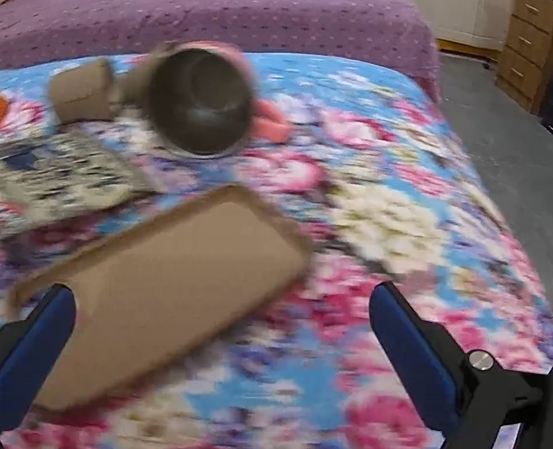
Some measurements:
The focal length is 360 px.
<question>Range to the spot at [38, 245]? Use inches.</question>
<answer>6.7 in</answer>
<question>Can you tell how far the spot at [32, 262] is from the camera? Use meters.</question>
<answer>0.164 m</answer>
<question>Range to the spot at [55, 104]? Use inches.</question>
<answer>9.2 in</answer>
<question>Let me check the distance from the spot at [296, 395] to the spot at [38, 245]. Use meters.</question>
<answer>0.157 m</answer>
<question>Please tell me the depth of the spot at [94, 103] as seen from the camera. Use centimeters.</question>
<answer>24.2 cm</answer>
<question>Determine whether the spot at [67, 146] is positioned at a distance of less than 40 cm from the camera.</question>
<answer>yes</answer>
